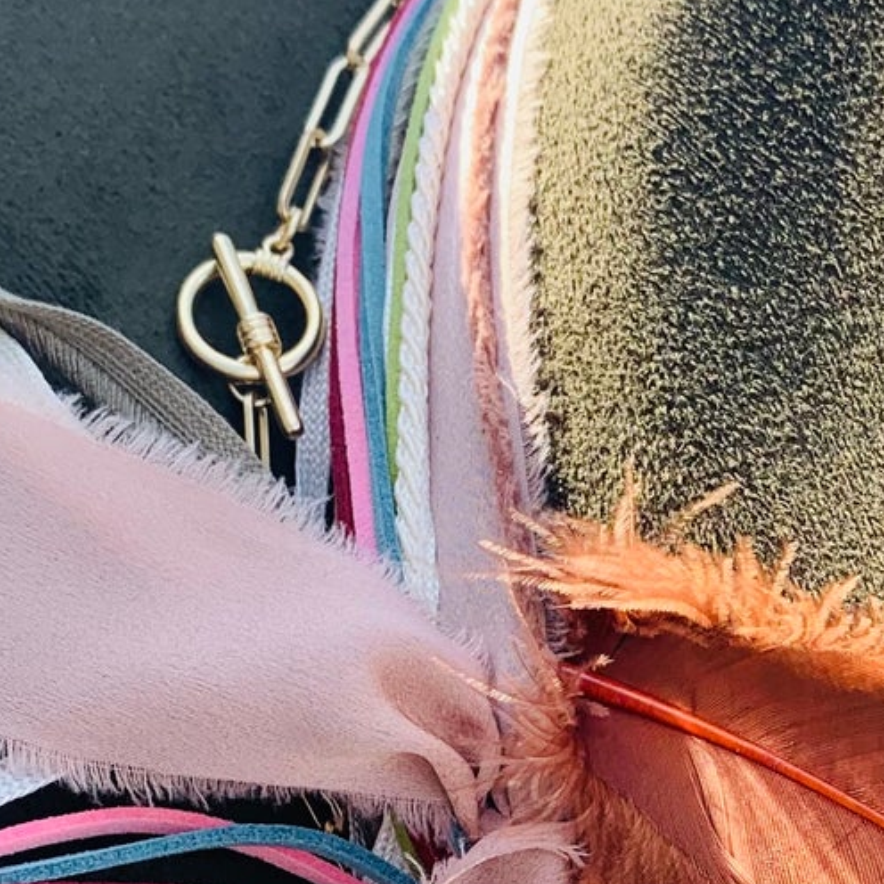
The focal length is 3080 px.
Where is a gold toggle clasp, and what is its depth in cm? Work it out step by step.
Position in the image: (255, 332)
Edge pixels: (223, 236), (289, 439)
Size in the image = √((289 − 223)² + (439 − 236)²) = 213 px
Real size ≈ 2.6 cm
Distance from the camera = focal length × real size ÷ size in the image = 3080 × 2.6 ÷ 213 = 37.6 cm
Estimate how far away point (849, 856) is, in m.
0.328
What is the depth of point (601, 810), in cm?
34.8
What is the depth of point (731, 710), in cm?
33.3
